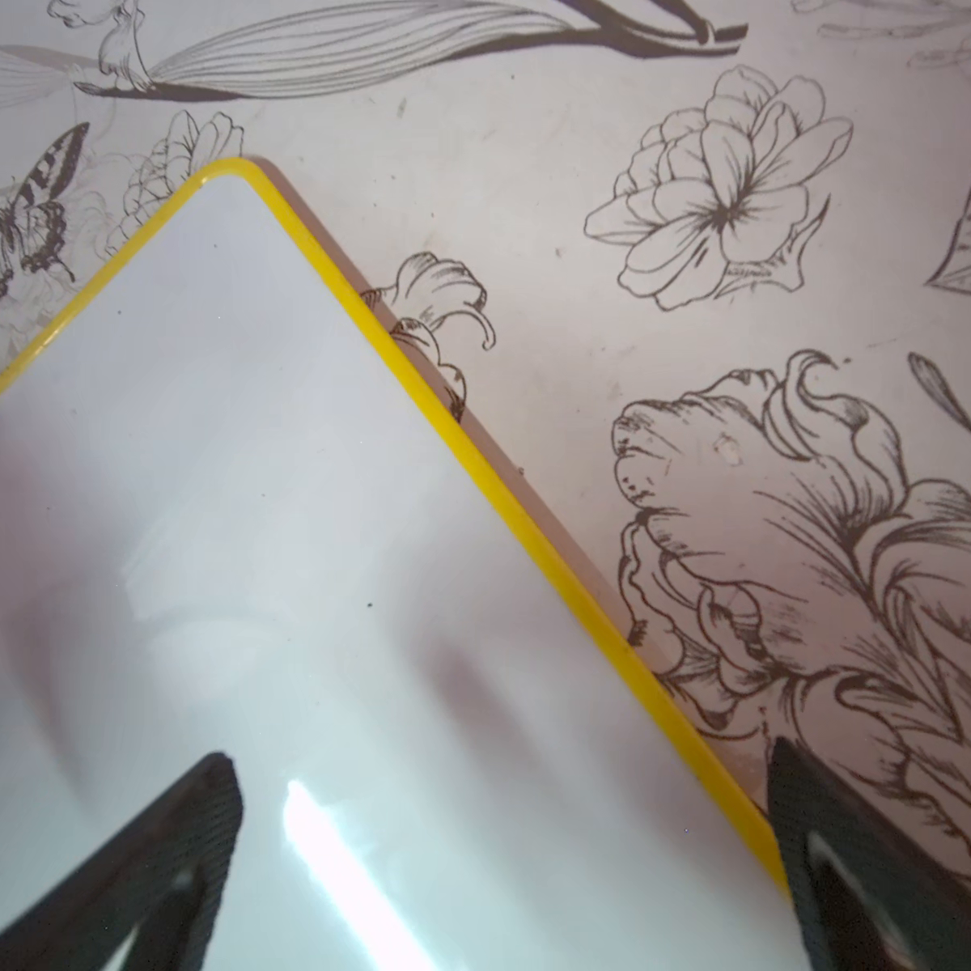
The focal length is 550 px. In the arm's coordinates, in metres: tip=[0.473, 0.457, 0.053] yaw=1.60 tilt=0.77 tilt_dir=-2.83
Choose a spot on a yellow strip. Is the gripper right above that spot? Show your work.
Yellow strip: at (637, 676)
Going straight down, the gripper lands at: (543, 752)
Gap right in the picture ≈ 0.021 m
Gap up in the picture ≈ 0.016 m
Picture right, in the arm's axes = (cos(yaw), sin(yaw)) = (cos(1.60), sin(1.60)) = (-0.029, 1.000)
Picture up, in the arm's axes = (-sin(yaw), cos(yaw)) = (-1.000, -0.029)
Move = gap right * picture right + gap up * picture up = 0.021 * (-0.029, 1.000) + 0.016 * (-1.000, -0.029) = (-0.017, 0.021) m
New position = tip + move = (0.473, 0.457) + (-0.017, 0.021) = (0.456, 0.478) m
Distance to move = sqrt((-0.017)^2 + 0.021^2) = 0.027 m
Lined up (within 0.02 m)? 0.027 >= 0.02, so no
